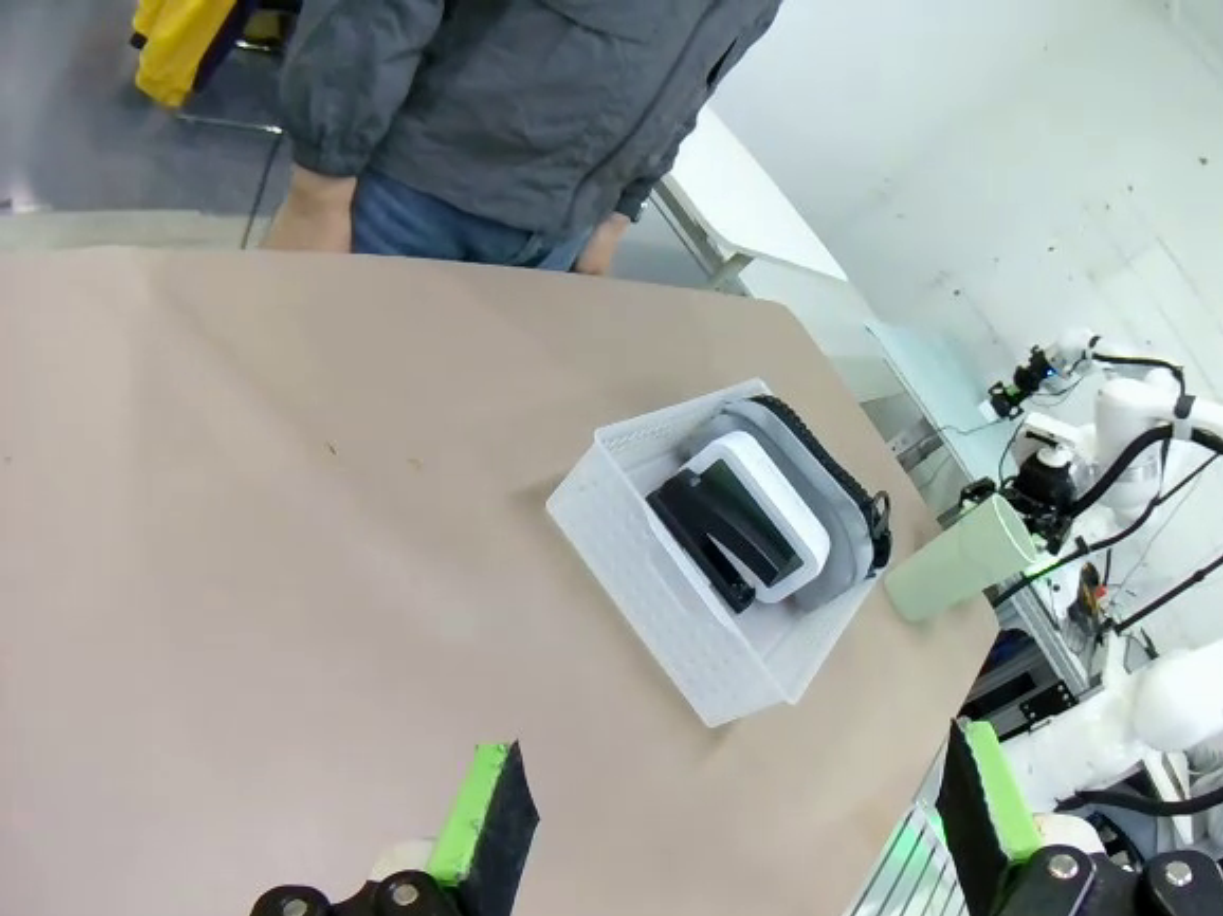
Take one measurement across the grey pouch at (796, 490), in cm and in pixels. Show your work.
Actual size ≈ 18.5 cm
Endpoints: (732, 402), (862, 579)
Size in the image = sqrt((862 - 732)^2 + (579 - 402)^2) = 220 px
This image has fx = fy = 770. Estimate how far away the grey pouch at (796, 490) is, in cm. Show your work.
Distance from the camera = focal length * actual size / size in the image = 770 * 18.5 / 220 = 64.8 cm
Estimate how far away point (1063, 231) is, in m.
3.048
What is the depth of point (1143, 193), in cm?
281.6
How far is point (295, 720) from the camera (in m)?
0.318
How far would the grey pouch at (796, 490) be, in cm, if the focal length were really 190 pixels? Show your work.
Distance from the camera = focal length * actual size / size in the image = 190 * 18.5 / 220 = 16.0 cm
